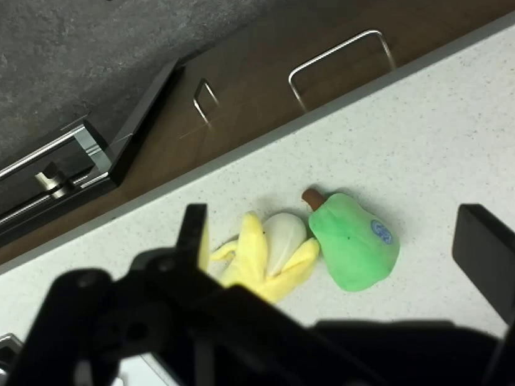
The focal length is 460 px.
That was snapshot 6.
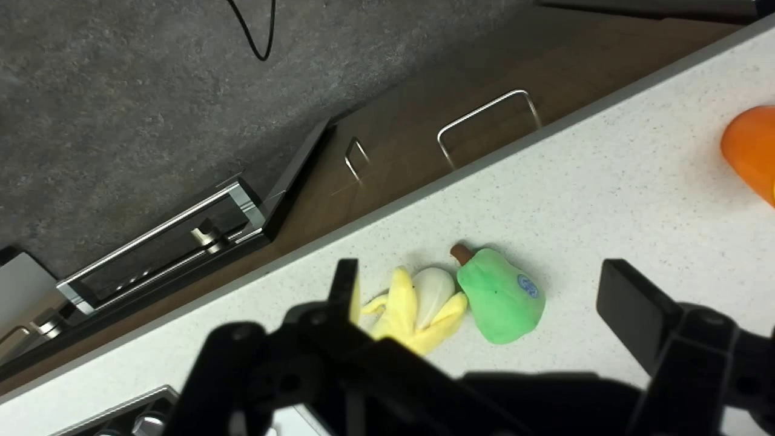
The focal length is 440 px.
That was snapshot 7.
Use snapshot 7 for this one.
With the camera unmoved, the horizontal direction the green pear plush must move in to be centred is left.
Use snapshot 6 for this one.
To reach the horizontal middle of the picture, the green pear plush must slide left.
